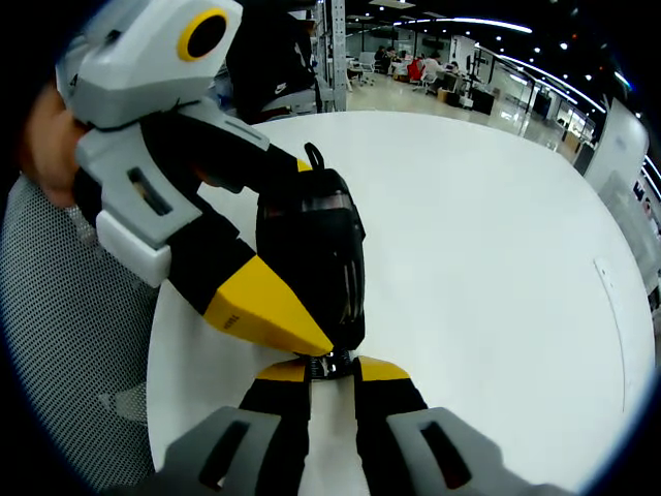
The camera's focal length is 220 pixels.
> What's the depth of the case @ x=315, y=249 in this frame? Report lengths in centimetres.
Depth: 8.4 cm.
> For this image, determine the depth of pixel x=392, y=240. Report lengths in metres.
Estimated at 0.177 m.
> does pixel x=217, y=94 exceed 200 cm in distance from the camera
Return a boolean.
false
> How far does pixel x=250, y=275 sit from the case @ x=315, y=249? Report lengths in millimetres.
28 mm or so.
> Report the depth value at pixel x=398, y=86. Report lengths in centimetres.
Close to 344.9 cm.
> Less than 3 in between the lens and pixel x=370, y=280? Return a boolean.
false
